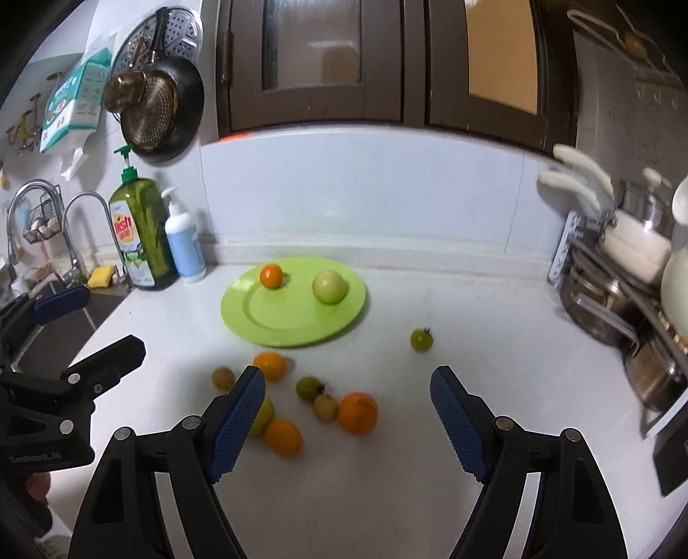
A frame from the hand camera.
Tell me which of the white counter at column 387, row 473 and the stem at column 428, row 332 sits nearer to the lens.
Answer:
the white counter
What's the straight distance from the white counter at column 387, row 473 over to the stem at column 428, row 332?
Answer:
~17.3 centimeters
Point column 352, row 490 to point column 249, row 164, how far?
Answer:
~48.5 centimeters
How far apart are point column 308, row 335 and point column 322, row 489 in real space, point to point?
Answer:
~18.4 centimeters
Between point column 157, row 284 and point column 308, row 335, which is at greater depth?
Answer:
point column 157, row 284
